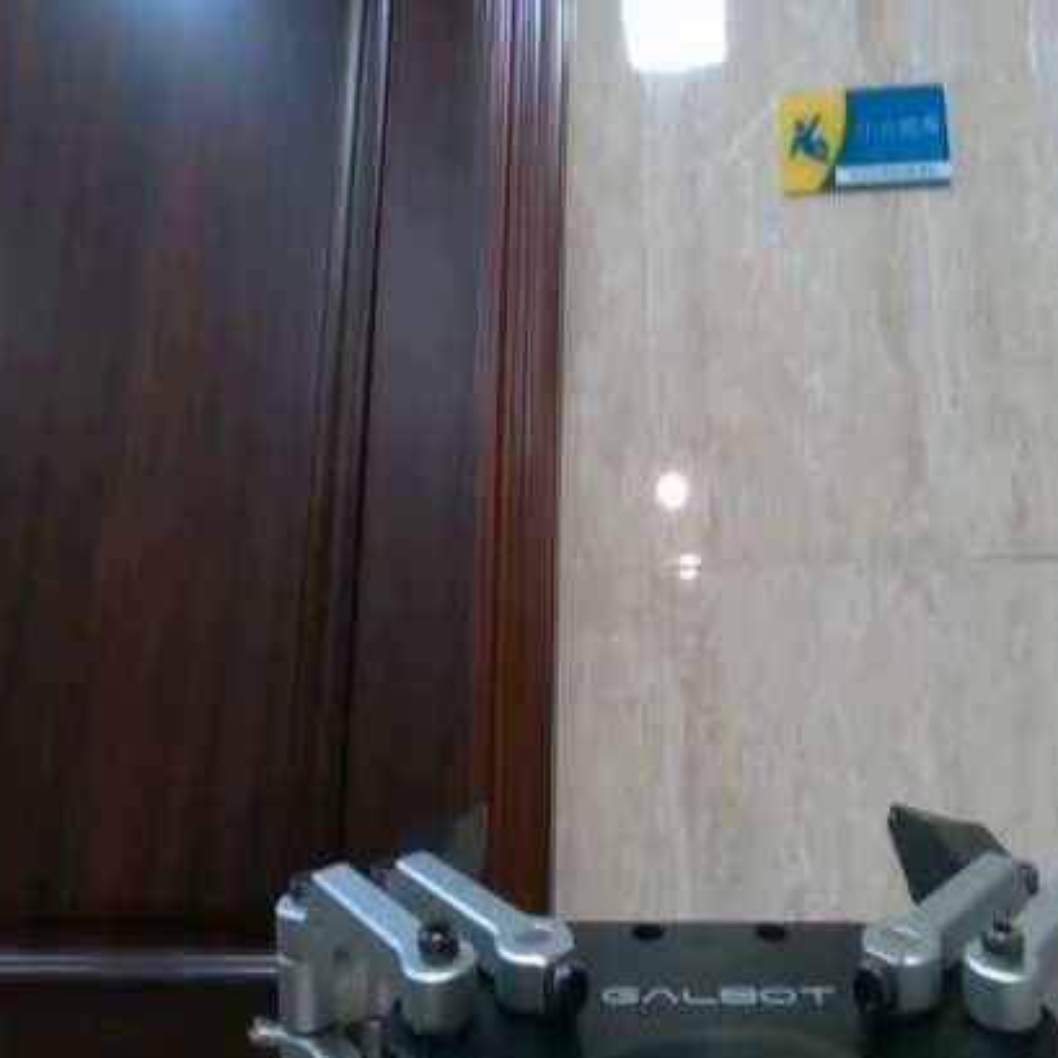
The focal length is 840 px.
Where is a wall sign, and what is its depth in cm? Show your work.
Pixel: (849, 138)
Opposite edges: (782, 143), (947, 134)
Size in the image = √((947 - 782)² + (143 - 134)²) = 165 px
Real size ≈ 11.2 cm
Distance from the camera = focal length × real size / size in the image = 840 × 11.2 / 165 = 57.0 cm
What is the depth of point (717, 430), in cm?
54.5
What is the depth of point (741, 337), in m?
0.56
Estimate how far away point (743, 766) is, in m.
0.50
